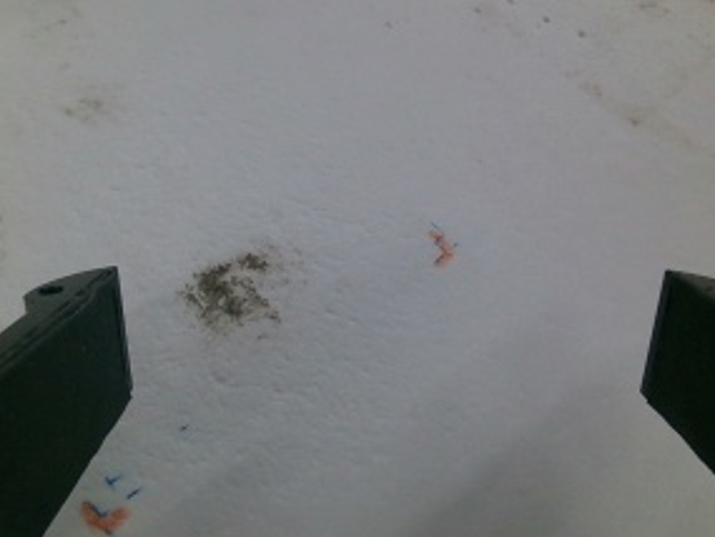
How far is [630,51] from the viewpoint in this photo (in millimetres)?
207

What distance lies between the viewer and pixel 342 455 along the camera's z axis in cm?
11.4

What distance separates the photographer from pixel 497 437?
122mm

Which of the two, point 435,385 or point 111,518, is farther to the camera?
point 435,385

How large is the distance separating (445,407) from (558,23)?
0.161 meters

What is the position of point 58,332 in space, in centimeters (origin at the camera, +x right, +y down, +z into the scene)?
(-3.9, 0.8, 6.9)

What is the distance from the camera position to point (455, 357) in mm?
130

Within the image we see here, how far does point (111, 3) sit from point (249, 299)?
123mm

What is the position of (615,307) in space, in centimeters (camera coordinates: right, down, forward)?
(6.7, 1.0, 14.5)

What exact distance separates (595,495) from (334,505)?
0.056m

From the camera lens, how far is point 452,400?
4.91 inches

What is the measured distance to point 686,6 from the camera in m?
0.230

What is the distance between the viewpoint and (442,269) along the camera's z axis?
0.468ft

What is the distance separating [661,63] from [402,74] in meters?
0.102

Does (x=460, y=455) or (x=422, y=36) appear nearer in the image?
(x=460, y=455)

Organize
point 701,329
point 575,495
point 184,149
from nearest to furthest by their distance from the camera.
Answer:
point 701,329 < point 575,495 < point 184,149

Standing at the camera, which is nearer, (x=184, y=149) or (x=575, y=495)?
(x=575, y=495)

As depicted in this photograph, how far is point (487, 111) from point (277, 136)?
70 mm

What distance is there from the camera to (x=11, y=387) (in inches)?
2.34

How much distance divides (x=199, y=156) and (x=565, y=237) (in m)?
0.105

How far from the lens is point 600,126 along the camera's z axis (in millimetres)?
182

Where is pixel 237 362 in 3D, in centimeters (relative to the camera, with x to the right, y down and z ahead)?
(-2.7, 2.1, 12.1)

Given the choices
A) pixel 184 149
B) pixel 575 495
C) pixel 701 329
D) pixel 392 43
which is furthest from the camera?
pixel 392 43
